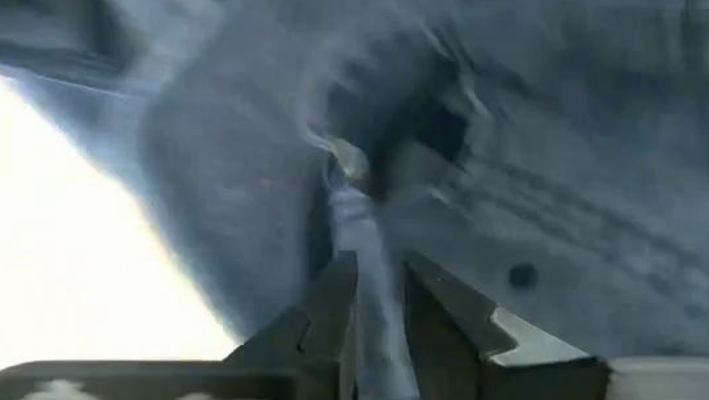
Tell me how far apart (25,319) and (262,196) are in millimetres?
134

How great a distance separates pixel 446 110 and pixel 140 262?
0.450 ft

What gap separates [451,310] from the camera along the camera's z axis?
74 millimetres

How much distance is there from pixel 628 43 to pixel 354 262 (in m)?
0.121

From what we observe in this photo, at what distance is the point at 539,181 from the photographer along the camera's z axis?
0.139 metres

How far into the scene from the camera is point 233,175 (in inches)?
6.09

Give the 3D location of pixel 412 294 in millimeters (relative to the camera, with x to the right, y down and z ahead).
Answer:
(13, 21, 95)

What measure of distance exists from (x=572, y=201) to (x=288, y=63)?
10.8 centimetres

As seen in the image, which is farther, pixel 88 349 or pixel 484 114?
pixel 88 349

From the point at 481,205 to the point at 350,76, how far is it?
0.210 feet

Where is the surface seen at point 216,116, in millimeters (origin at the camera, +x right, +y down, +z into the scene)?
(-51, -31, 158)

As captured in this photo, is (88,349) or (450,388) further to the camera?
(88,349)

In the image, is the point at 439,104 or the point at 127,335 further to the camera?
the point at 127,335

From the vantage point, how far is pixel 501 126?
0.478 ft

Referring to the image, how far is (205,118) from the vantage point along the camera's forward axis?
0.158 meters

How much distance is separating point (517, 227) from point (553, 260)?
0.015 metres

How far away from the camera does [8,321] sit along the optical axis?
0.190m

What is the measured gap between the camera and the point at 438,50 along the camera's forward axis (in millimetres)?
150

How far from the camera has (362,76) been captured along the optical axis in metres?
0.152

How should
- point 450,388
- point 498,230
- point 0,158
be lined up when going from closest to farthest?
point 450,388, point 498,230, point 0,158

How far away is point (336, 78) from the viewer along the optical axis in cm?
15.3

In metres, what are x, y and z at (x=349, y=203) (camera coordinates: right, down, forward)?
(-0.002, 0.001, 0.142)

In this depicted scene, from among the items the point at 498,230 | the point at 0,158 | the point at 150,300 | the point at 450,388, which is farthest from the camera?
the point at 0,158
